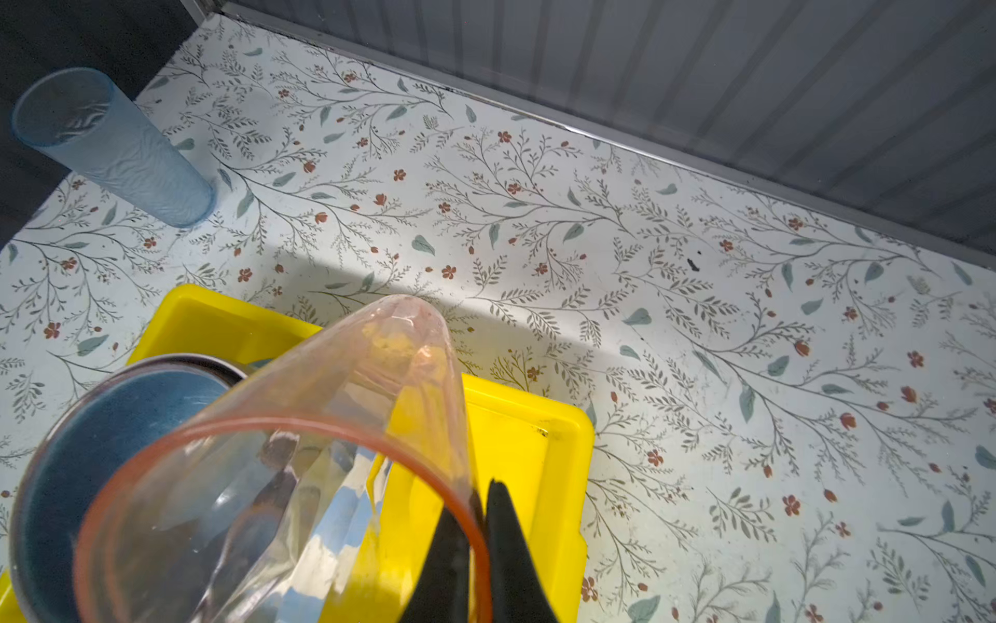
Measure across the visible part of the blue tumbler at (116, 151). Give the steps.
Physical size ≈ 7.7 cm
Opposite edges: (98, 184), (140, 109)
Size in pixels = sqrt((140 - 98)^2 + (184 - 109)^2) = 86 px
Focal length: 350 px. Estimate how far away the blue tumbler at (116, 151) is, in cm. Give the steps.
Distance = focal length * physical size / size in pixels = 350 * 7.7 / 86 = 31.3 cm
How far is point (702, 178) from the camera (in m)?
0.441
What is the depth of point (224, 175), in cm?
44.6
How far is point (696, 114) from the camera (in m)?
0.431
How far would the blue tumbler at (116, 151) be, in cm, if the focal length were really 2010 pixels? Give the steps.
Distance = focal length * physical size / size in pixels = 2010 * 7.7 / 86 = 180.0 cm
